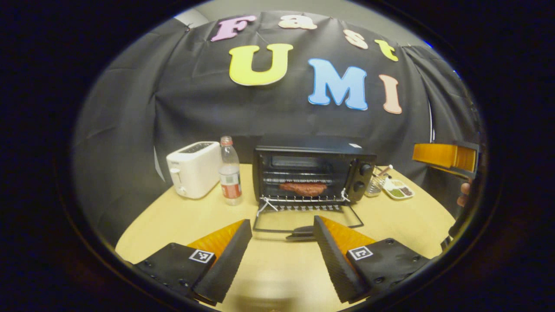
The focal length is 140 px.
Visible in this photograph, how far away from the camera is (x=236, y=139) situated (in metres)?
0.692

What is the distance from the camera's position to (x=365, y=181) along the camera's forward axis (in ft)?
1.213

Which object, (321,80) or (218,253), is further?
(321,80)

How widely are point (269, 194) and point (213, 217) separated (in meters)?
0.196

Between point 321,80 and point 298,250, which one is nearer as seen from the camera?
point 298,250

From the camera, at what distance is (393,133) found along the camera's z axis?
2.207ft

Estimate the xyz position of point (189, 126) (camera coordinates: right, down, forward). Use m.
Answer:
(-0.505, -0.211, 0.652)

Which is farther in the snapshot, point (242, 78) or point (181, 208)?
point (242, 78)

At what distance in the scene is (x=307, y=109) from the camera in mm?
646

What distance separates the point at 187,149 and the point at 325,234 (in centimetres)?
55.1

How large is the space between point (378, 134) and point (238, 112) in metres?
0.828

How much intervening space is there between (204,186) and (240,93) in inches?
20.44

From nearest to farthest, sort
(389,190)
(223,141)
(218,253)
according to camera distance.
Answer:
(218,253) → (223,141) → (389,190)

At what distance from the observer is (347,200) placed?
393mm

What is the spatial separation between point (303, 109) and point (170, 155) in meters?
0.628

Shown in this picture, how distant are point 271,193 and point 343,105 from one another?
2.034ft

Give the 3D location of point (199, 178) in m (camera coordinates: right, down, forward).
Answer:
(-0.269, 0.075, 0.415)

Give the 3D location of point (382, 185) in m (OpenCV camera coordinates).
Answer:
(0.407, 0.118, 0.421)

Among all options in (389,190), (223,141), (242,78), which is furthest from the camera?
(242,78)

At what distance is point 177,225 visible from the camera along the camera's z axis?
0.286 m

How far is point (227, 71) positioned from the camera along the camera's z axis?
56.3cm

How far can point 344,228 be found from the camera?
0.106 metres

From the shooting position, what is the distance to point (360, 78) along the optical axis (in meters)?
0.573
